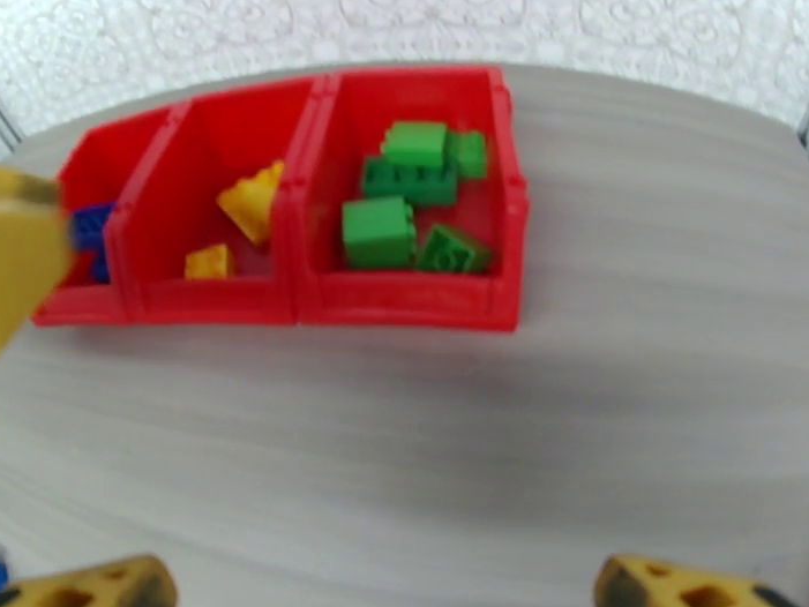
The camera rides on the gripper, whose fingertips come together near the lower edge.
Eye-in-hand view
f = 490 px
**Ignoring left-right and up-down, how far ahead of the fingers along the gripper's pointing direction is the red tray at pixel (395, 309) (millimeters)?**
I'd say 178 mm.

